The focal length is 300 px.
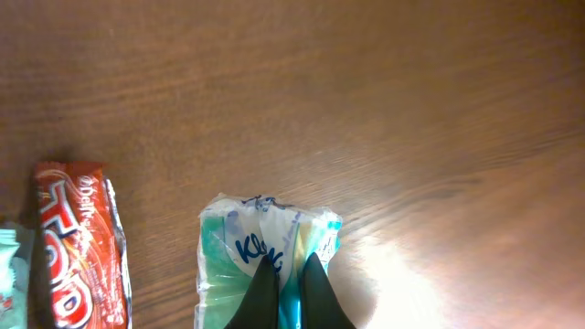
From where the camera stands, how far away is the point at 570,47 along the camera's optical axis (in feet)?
1.402

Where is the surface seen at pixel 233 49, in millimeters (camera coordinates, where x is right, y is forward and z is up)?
(-50, 246, 96)

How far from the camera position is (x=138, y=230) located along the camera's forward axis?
22.3 centimetres

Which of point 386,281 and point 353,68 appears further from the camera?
point 386,281

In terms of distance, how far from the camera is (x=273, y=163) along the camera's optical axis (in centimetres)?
26.1

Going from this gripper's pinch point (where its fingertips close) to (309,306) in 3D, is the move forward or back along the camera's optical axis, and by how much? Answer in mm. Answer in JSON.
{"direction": "back", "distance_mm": 30}

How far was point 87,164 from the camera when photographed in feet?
0.625

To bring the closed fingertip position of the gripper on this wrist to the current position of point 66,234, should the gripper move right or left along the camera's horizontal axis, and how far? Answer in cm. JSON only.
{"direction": "left", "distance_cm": 13.5}

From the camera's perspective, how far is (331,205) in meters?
0.283

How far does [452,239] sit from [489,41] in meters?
0.246

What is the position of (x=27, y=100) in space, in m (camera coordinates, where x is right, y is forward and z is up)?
(-0.178, 0.196, 0.044)

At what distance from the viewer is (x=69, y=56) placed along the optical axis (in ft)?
0.669

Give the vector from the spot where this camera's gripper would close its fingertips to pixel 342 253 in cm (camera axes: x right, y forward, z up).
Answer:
(4.8, 19.4, -5.2)

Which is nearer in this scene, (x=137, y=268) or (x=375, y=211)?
(x=137, y=268)

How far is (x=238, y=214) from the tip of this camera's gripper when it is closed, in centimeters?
3.3

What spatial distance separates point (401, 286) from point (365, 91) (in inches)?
8.26

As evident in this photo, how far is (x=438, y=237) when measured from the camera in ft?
1.103

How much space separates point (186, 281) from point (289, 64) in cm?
20.2

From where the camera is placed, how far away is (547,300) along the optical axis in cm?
41.7

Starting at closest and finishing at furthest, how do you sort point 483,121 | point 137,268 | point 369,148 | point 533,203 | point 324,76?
point 137,268, point 324,76, point 369,148, point 483,121, point 533,203

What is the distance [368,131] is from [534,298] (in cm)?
35.5

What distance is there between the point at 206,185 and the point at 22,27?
0.159m

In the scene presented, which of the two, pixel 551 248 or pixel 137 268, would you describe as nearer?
pixel 137 268

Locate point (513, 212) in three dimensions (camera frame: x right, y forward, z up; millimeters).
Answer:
(288, 385, -62)

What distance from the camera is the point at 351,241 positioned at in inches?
11.51

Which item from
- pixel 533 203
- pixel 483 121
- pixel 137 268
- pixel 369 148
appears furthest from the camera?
pixel 533 203

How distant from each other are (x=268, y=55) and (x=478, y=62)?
10.45 inches
